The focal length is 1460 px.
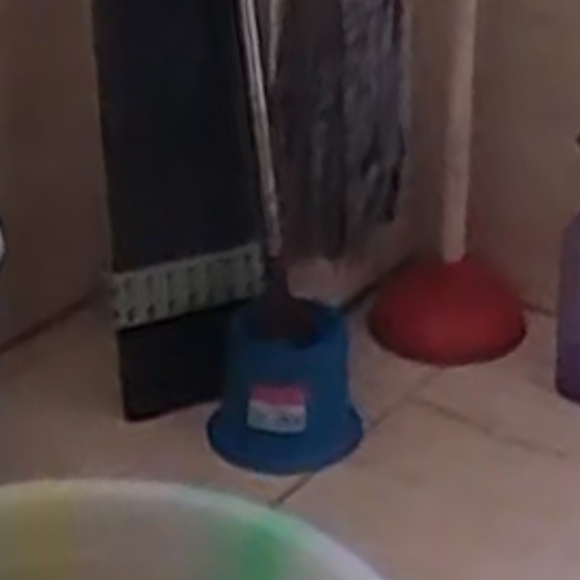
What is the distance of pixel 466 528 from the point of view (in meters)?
1.123

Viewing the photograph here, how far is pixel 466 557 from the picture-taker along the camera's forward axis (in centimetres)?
109.2

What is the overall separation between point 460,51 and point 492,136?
3.26 inches

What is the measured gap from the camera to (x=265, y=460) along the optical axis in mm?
1217

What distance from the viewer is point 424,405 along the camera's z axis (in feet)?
4.162

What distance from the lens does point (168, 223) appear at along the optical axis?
3.954 feet

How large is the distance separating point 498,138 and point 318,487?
13.95 inches

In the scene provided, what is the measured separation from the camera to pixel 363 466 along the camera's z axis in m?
1.213

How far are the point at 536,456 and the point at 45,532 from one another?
1.479 feet

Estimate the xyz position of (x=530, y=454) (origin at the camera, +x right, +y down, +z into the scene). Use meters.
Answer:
(0.198, 0.135, 1.208)

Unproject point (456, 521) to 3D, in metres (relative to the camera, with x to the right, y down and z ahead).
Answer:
(0.127, 0.177, 1.129)

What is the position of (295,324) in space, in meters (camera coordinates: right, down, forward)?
(0.005, 0.029, 1.262)

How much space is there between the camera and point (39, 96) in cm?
127.8

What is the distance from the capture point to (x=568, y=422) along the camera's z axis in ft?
4.079

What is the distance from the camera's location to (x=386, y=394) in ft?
4.226

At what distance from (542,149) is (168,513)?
0.561m
